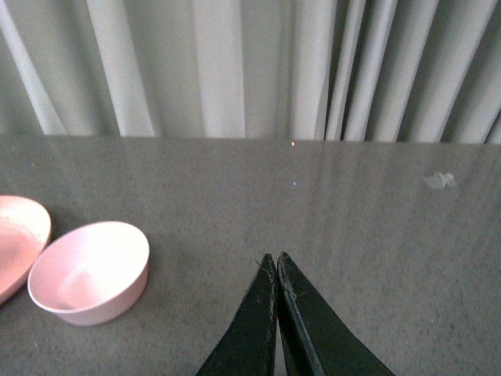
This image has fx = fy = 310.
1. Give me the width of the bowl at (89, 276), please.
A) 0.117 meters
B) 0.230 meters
A)
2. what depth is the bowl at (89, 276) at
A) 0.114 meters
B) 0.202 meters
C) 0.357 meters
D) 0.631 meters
C)
